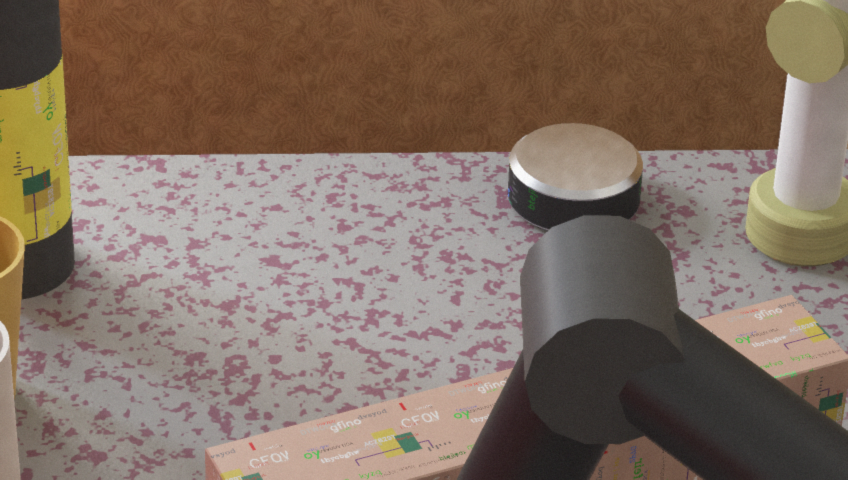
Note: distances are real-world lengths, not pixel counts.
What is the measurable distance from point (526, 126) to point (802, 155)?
356 mm

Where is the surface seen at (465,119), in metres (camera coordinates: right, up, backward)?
(0.030, 0.088, -1.927)

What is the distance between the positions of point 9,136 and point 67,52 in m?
0.353

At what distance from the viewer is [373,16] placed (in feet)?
6.143

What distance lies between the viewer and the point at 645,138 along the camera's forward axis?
6.385 feet

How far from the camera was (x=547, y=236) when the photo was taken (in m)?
0.960

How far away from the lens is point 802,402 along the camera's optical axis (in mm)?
920

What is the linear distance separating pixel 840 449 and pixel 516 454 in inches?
4.83

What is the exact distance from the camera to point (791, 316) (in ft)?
4.270

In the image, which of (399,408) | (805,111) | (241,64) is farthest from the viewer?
(241,64)

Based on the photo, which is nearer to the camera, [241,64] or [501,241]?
[501,241]

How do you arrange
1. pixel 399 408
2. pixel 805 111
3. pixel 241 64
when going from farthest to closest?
pixel 241 64 → pixel 805 111 → pixel 399 408

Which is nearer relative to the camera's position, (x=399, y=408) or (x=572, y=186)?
(x=399, y=408)

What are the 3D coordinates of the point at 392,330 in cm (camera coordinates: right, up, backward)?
(-1.9, -5.4, -158.4)

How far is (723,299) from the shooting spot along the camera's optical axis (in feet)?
5.308

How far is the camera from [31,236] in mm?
1576

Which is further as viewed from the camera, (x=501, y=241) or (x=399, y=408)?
(x=501, y=241)

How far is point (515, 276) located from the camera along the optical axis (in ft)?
5.353

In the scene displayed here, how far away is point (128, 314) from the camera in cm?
158.9

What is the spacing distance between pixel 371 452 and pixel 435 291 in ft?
1.359

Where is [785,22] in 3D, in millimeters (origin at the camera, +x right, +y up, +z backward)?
(214, 129, -1565)

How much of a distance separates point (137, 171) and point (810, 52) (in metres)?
0.446

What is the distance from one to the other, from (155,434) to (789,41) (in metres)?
0.440
